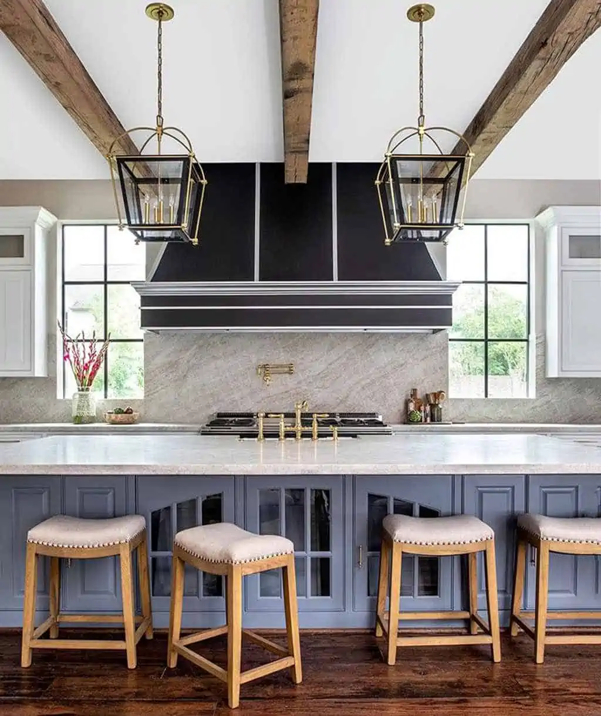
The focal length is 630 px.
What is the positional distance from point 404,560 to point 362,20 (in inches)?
92.5

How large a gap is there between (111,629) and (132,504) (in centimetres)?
59

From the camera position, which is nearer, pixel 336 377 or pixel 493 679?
pixel 493 679

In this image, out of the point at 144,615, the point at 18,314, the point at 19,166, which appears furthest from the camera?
the point at 18,314

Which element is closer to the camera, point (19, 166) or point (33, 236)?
point (19, 166)

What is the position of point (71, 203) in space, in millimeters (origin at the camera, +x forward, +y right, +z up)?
(5344, -1946, 1311)

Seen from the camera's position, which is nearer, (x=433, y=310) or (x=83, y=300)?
(x=433, y=310)

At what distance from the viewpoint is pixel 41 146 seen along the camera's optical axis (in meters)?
3.82

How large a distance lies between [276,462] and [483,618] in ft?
4.14

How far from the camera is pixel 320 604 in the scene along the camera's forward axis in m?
2.87

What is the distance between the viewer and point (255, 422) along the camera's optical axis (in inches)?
187

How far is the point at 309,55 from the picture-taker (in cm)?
246

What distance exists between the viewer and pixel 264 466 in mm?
2498

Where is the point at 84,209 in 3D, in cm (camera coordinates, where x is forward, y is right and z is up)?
(534, -184, 127)

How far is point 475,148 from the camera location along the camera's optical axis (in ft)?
11.6

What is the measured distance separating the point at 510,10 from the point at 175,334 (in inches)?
139

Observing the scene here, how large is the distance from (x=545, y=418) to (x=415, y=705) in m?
3.58

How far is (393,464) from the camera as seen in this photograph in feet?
8.25

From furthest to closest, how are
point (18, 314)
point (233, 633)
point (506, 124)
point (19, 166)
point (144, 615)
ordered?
point (18, 314) → point (19, 166) → point (506, 124) → point (144, 615) → point (233, 633)

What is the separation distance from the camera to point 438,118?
11.5ft

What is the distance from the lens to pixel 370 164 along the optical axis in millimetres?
4547

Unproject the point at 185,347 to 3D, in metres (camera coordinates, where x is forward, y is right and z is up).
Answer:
(5.34, -0.98, 0.09)

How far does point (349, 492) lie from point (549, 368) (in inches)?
118
